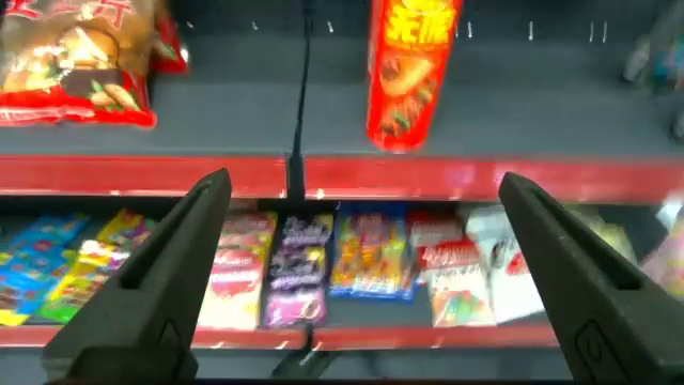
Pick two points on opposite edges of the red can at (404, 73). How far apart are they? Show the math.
True size ~ 6.6 cm
Opposite edges: (369, 71), (443, 77)
Apparent size = sqrt((443 - 369)**2 + (77 - 71)**2) = 74 px
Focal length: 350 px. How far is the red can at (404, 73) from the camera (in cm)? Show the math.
Depth = focal length * true size / apparent size = 350 * 6.6 / 74 = 31.2 cm
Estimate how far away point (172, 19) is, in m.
0.460
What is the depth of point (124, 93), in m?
0.367
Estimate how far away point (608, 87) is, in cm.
46.5
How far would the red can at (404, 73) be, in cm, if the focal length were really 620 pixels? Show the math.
Depth = focal length * true size / apparent size = 620 * 6.6 / 74 = 55.3 cm
